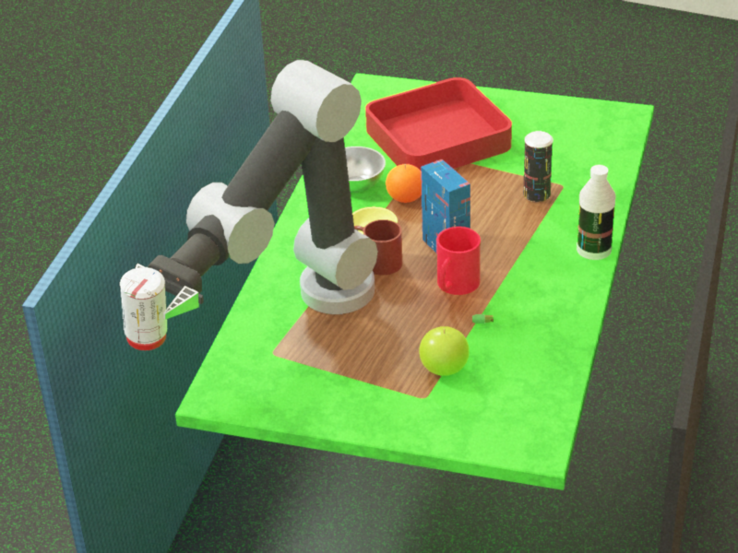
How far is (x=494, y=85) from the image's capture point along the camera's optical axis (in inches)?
187.17

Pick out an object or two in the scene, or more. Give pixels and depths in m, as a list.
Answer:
- bottle [596, 216]: 2.835 m
- can [538, 167]: 2.988 m

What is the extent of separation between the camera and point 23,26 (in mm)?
5148

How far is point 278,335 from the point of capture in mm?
2759

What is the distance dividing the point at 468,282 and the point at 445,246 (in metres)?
0.081

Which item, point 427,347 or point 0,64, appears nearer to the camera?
point 427,347

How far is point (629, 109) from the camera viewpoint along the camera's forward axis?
3296 mm

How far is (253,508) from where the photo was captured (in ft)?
11.199

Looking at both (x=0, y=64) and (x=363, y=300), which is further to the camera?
(x=0, y=64)

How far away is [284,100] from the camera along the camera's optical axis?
2.560m

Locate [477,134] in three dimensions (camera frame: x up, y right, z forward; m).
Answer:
(0.292, 0.222, 3.235)

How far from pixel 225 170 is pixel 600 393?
1024mm

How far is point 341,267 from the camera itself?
8.961ft

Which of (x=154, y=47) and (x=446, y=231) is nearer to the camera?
(x=446, y=231)

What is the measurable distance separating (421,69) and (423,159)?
5.877 feet

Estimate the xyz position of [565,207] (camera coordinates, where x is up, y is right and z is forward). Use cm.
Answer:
(13.2, 37.8, 302.8)

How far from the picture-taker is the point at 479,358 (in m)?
2.691

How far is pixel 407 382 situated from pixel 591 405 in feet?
3.569
